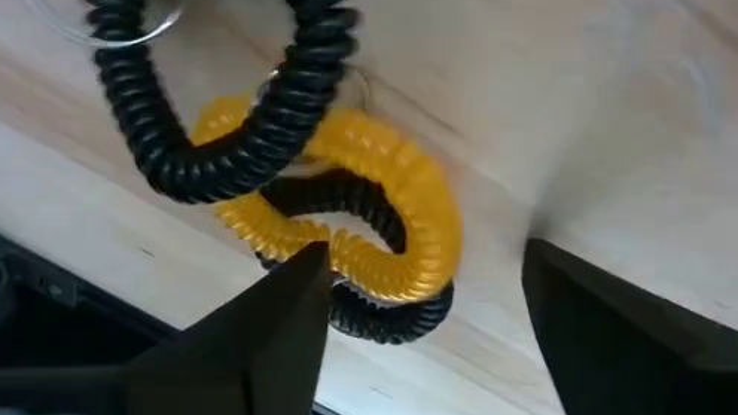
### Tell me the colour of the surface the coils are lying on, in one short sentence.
The surface is a pale, light wood colour.

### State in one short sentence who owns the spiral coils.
I can't tell who owns the coils from the photo.

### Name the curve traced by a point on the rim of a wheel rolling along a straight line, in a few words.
A cycloid

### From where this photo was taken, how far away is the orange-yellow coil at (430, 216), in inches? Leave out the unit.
3.6

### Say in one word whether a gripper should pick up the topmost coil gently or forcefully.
Gently

